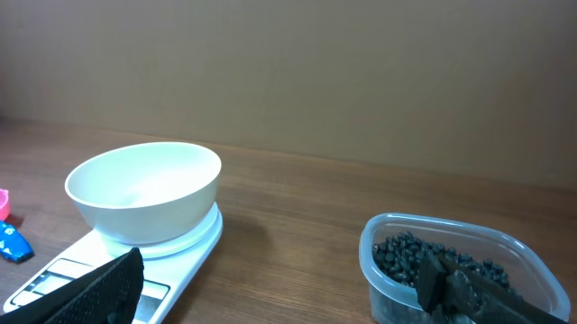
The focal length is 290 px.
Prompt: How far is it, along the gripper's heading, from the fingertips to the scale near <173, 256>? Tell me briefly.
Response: Close to 17.7 cm.

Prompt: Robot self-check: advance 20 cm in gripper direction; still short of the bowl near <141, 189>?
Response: yes

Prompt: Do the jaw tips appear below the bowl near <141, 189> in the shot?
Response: Yes.

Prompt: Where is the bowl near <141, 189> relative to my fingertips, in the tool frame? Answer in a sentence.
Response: In the end effector's own frame, reaching the bowl near <141, 189> takes a move of 20.2 cm to the left, 13.2 cm down and 27.8 cm forward.

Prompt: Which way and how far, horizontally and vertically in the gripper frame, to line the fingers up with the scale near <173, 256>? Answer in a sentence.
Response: Move 12.5 cm to the left and 15.9 cm down.

